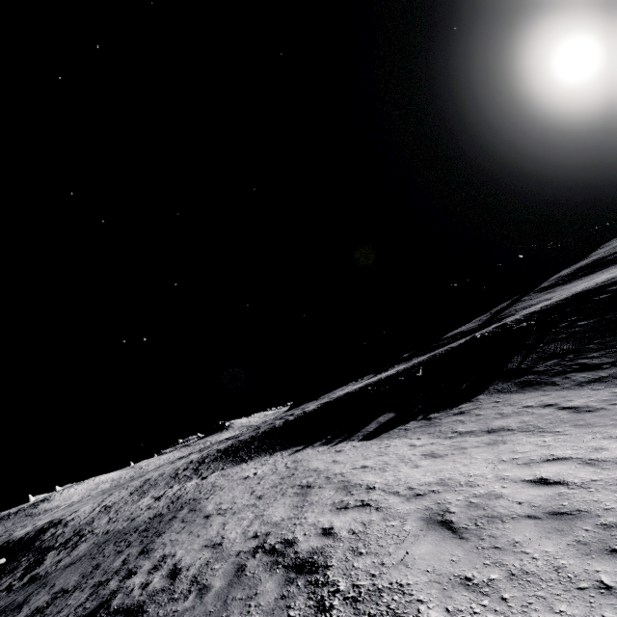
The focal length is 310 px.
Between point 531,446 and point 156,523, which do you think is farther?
point 156,523

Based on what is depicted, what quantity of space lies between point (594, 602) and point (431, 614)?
155 centimetres

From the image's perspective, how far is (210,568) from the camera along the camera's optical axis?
6.86 meters

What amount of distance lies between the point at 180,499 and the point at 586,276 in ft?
139

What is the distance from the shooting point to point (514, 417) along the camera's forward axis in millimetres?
9438

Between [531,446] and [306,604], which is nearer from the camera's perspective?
[306,604]

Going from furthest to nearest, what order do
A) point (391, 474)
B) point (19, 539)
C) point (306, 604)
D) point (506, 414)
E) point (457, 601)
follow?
point (19, 539) → point (506, 414) → point (391, 474) → point (306, 604) → point (457, 601)

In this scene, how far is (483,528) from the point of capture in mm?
4629

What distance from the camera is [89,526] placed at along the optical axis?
20.7 m

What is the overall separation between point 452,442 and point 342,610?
678cm

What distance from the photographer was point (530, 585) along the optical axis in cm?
332

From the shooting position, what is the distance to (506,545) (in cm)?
409

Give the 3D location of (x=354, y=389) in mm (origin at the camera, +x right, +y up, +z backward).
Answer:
(3806, -6771, -25641)

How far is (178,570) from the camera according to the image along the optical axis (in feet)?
24.7

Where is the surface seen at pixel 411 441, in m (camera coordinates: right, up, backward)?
(3.81, -4.91, -11.44)

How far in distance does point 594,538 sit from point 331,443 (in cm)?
1402

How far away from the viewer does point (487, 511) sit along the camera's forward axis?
16.6 feet

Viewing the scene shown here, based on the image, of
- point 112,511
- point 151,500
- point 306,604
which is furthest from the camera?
point 112,511

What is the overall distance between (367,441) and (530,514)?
10083 millimetres

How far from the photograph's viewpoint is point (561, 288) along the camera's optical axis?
32719mm

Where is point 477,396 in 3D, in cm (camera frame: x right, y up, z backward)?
(728, -380, -1328)

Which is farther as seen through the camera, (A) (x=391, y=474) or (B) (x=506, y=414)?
(B) (x=506, y=414)

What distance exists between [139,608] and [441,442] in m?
8.71
